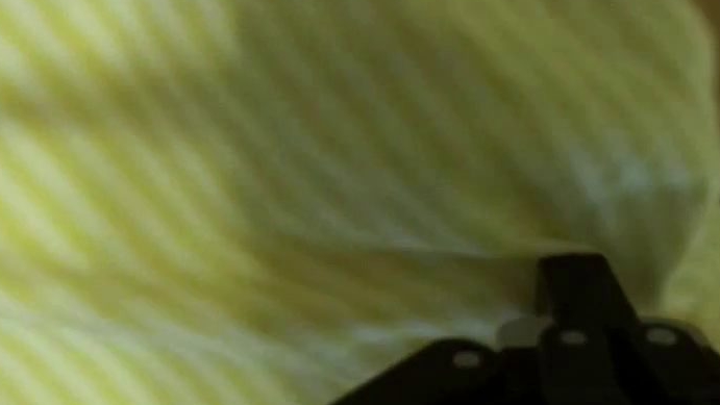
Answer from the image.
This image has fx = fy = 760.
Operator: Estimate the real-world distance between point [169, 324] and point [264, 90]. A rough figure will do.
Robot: Somewhere around 56 millimetres.
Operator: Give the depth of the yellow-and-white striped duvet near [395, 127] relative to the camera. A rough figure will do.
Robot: The depth is 165 millimetres.
